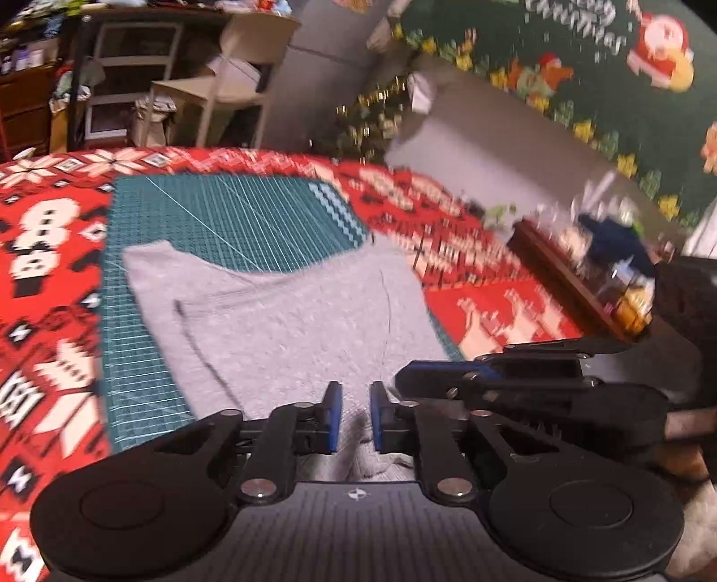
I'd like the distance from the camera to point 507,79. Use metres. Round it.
0.9
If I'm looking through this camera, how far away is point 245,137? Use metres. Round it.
1.4
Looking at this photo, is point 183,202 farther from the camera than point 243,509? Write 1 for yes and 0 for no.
1
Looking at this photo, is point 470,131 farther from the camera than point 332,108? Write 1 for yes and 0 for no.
0
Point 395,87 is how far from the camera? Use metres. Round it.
1.3
